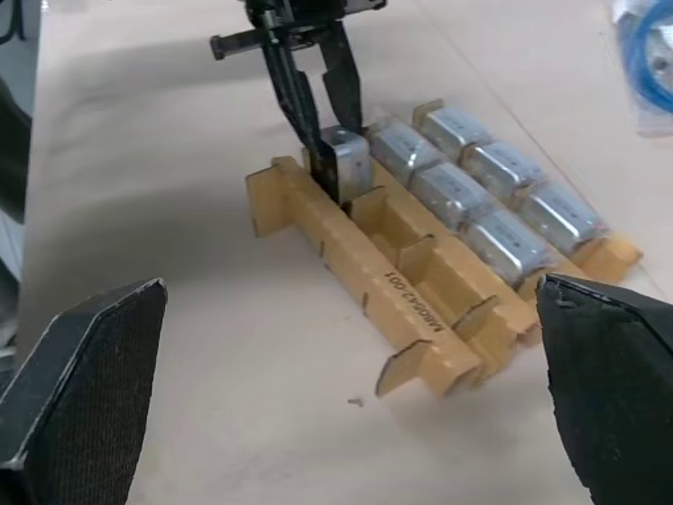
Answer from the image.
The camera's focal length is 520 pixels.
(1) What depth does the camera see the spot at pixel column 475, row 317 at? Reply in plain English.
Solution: I'd say 27.8cm.
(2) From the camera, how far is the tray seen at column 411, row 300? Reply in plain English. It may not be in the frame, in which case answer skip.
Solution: It's roughly 27.9cm from the lens.
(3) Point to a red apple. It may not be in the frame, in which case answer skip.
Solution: skip
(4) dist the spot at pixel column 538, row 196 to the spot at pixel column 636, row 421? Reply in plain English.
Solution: 26.8cm or so.
